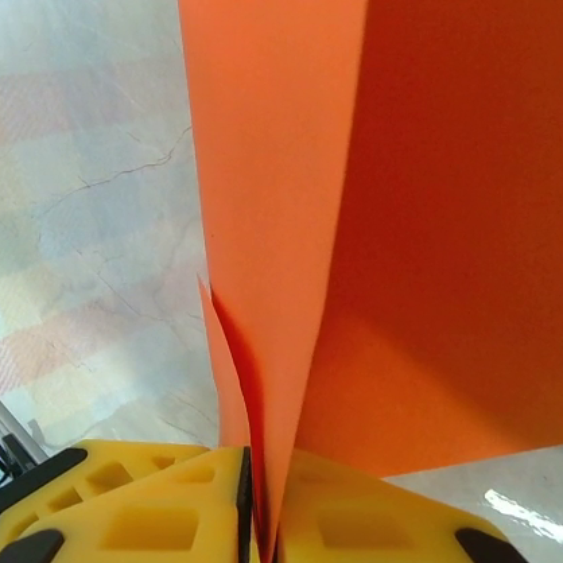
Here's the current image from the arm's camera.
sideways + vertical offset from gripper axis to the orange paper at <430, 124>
2.3 centimetres to the right, 5.9 centimetres up.
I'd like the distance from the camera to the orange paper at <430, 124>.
Approximately 7.1 centimetres.
